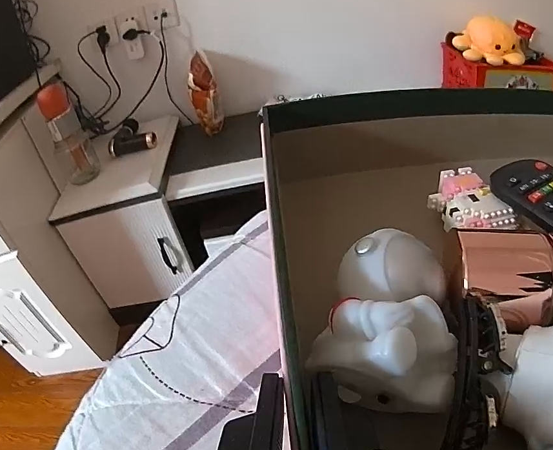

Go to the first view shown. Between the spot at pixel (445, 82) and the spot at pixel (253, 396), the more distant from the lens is the spot at pixel (445, 82).
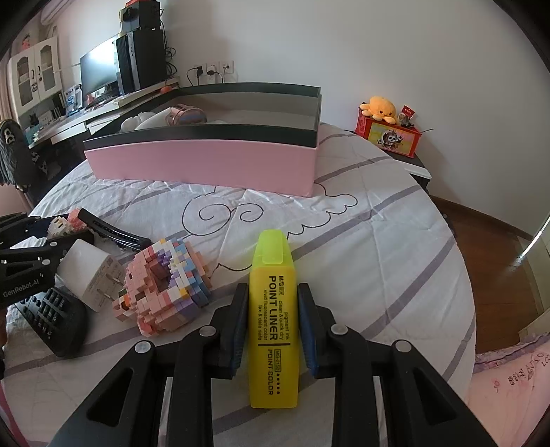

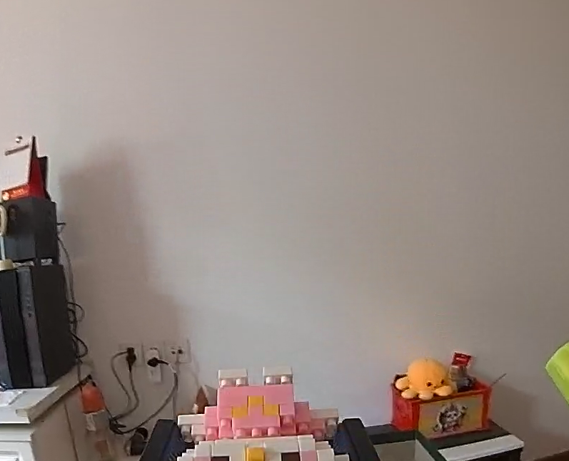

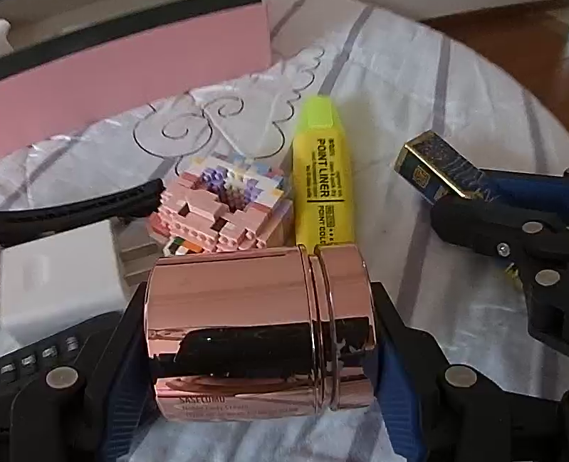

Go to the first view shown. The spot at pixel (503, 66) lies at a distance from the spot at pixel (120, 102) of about 1065mm.
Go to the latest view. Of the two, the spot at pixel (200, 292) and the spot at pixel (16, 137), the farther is the spot at pixel (16, 137).
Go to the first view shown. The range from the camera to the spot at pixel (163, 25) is 959mm.
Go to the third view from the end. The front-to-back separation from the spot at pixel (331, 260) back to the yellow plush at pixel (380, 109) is 734mm.
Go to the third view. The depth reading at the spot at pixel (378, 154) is 1622mm.
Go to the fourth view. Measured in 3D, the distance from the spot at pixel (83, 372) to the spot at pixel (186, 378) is 24mm.
